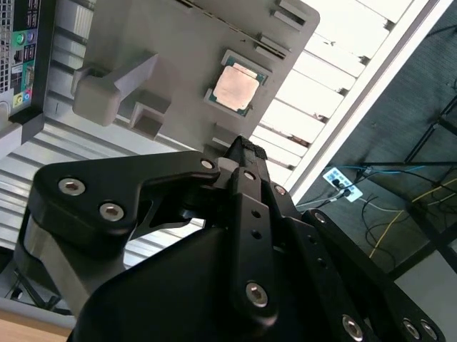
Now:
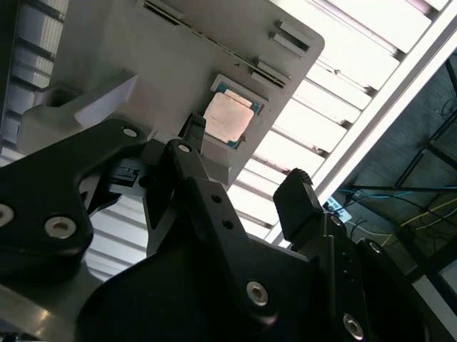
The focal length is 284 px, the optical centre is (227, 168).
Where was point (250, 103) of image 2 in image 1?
[255, 74]
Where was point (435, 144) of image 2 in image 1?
[447, 118]
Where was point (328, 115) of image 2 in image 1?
[326, 84]
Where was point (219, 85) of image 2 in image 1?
[228, 59]
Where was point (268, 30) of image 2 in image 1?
[270, 8]
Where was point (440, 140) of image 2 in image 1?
[452, 113]
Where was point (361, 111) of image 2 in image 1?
[356, 79]
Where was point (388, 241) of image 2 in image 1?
[399, 217]
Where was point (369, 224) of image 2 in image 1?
[380, 201]
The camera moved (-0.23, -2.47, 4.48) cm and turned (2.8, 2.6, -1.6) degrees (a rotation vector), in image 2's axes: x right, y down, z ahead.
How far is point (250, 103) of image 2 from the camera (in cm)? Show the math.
In image 1: (255, 74)
Lens distortion: small
Corrected for the turn = (255, 74) rotated by (-2.8, -2.6, 1.6) degrees = (244, 90)
Disparity in y = 90 - 103 = -13 px
Pixels from centre = 90 - 168 = -78 px
Depth = (focal length * move down - pixels from centre * move ahead) / disparity = (284 * (-2.47) - (-78) * 4.48) / (-13) = (-701.48 - (-349.44)) / (-13) = -352.04 / (-13) = 27.1 cm
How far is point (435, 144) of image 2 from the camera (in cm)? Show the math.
In image 1: (447, 118)
Lens distortion: small
Corrected for the turn = (447, 118) rotated by (-2.8, -2.6, 1.6) degrees = (427, 139)
Disparity in x = 427 - 435 = -8 px, too small to triangulate
Estimated depth ≈ 117.3 cm
